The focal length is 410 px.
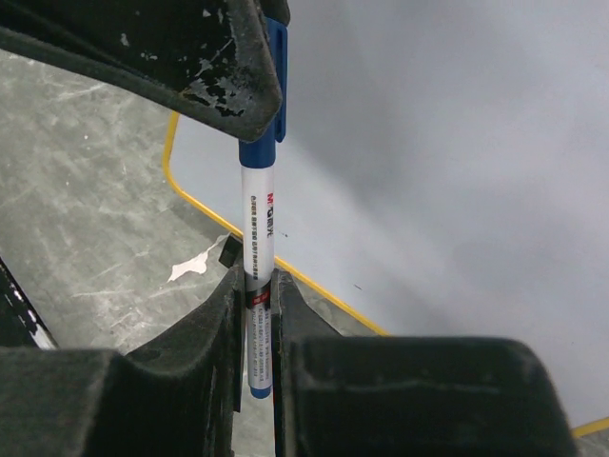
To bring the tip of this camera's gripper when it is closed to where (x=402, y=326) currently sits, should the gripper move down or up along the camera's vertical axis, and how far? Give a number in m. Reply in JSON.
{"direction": "down", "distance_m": 0.051}

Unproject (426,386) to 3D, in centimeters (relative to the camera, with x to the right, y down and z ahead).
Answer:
(1.0, 1.3, 3.4)

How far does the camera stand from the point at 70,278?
0.334 meters

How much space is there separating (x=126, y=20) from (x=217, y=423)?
79 millimetres

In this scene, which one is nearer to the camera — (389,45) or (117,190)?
(389,45)

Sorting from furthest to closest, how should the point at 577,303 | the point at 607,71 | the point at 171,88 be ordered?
the point at 577,303, the point at 607,71, the point at 171,88

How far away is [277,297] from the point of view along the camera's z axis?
11.6cm

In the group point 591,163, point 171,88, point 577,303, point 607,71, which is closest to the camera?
point 171,88

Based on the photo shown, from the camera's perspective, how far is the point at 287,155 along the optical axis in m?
0.239

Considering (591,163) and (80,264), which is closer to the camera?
(591,163)

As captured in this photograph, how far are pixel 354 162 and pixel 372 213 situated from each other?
3.5cm

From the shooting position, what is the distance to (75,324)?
327mm

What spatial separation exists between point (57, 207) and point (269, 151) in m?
0.303

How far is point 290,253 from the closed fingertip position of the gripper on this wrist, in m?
0.138

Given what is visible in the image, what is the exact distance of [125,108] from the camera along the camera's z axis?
36.2 cm

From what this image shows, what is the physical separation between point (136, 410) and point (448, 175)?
20.1 cm

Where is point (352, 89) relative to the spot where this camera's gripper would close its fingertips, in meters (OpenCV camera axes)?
(0.039, -0.087, 0.057)

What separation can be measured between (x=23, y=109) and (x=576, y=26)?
0.410m

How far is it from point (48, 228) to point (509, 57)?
354mm

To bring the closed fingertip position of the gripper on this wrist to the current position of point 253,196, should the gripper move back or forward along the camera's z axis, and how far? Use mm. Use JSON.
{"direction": "back", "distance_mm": 23}

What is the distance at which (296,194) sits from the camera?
10.00 inches

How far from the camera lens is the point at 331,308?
33.7 cm

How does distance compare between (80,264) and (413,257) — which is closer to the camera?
(413,257)

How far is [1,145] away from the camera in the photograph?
1.150 ft

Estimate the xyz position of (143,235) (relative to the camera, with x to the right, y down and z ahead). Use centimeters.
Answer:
(-13.8, 0.6, 34.3)

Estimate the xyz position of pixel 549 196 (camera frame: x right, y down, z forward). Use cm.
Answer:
(12.0, -1.6, 20.9)

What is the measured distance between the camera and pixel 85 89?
1.192 feet
